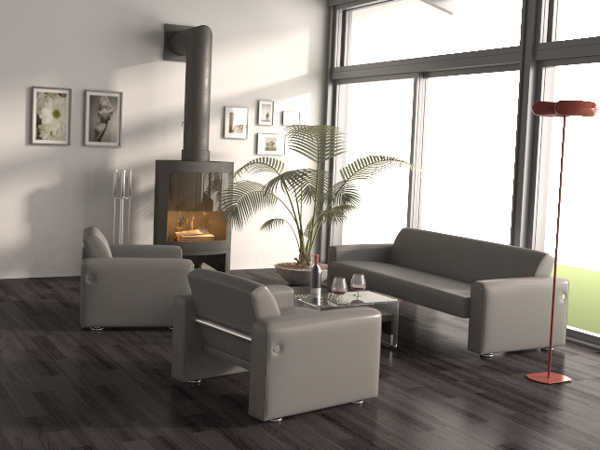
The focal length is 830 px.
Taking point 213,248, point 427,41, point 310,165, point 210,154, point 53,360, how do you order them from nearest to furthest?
1. point 53,360
2. point 213,248
3. point 210,154
4. point 310,165
5. point 427,41

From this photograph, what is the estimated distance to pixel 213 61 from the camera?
29.5 feet

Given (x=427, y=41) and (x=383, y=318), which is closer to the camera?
(x=383, y=318)

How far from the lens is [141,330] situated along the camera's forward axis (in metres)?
6.25

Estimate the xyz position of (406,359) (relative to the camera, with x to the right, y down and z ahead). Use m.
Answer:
(0.74, 0.93, 5.79)

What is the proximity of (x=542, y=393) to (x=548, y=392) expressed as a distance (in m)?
0.05

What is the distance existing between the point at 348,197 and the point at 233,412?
3829 mm

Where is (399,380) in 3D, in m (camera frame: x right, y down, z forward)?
(0.62, 0.98, 5.26)

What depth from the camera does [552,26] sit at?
688 cm

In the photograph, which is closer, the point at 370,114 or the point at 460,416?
the point at 460,416

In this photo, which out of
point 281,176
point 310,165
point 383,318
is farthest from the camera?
point 310,165

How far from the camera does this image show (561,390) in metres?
5.22

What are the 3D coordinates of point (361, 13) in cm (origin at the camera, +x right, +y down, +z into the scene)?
(73, -254, 986)

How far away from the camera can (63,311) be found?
6766 mm

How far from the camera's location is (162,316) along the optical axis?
20.5 ft

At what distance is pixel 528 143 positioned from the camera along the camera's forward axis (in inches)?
274

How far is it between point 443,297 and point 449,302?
8cm

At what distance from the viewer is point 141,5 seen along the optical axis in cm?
851

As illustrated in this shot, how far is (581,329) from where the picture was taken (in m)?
7.06

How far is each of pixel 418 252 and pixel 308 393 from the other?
10.7 ft

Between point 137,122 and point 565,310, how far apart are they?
471 cm

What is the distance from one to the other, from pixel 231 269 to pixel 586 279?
4.14 meters

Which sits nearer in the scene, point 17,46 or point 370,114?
point 17,46
